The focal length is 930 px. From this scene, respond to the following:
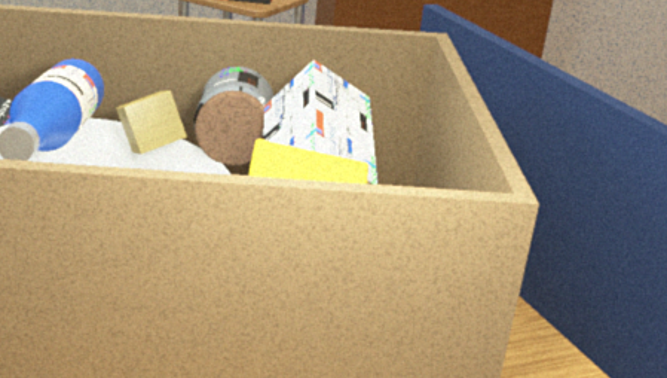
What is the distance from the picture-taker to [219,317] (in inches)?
26.87

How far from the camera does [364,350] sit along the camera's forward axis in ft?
2.298

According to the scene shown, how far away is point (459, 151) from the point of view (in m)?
0.846

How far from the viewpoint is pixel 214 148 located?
90.4 centimetres

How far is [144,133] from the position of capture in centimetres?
86.9

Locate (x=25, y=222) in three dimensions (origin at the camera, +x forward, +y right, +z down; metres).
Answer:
(0.641, -0.217, 0.024)

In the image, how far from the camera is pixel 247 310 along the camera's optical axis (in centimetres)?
68.1

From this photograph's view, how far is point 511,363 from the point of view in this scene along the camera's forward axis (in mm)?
862

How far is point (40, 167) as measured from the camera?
62.8 cm

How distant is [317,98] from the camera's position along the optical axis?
32.56 inches
